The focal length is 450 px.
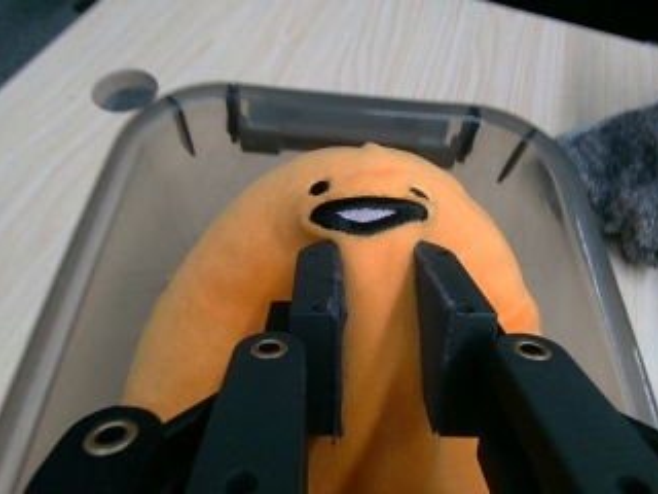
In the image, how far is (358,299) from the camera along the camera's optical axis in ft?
0.315

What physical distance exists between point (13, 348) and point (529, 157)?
27.3 centimetres

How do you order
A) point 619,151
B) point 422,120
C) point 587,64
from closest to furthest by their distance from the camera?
point 422,120 → point 619,151 → point 587,64

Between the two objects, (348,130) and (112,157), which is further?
(348,130)

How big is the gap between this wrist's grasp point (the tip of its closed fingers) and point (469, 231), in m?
0.028

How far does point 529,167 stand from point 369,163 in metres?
0.081

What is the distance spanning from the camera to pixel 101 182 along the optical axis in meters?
0.145

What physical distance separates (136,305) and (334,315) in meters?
0.108

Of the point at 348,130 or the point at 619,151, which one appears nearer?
the point at 348,130

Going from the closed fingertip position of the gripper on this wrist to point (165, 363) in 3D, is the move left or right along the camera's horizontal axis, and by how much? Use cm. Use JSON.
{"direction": "left", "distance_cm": 4.8}

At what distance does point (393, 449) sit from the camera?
9.2 cm

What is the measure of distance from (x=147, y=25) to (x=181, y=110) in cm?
28.4

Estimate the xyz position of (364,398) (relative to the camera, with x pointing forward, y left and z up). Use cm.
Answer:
(9.2, -0.7, -3.1)

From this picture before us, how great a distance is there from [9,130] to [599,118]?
1.494 ft

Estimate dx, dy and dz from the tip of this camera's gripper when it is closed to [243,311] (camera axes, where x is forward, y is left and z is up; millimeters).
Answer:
(-7, 31, -8)

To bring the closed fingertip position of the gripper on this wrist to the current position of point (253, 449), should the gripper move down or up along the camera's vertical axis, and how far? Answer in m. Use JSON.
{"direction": "down", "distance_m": 0.016}

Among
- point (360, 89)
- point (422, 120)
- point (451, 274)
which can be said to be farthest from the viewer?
point (360, 89)

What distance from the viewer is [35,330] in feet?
0.384

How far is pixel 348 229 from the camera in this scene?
106 millimetres

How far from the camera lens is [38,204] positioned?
0.289 metres

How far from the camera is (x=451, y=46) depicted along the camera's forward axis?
15.75 inches

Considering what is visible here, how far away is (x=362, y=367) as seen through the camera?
0.093 metres

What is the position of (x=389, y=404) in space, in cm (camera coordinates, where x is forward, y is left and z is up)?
(9.3, -1.3, -3.3)

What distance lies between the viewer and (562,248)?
151 mm

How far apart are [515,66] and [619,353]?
33.9 cm

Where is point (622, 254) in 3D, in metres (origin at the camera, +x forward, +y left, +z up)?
(0.296, -0.197, -0.005)

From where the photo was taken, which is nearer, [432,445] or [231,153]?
[432,445]
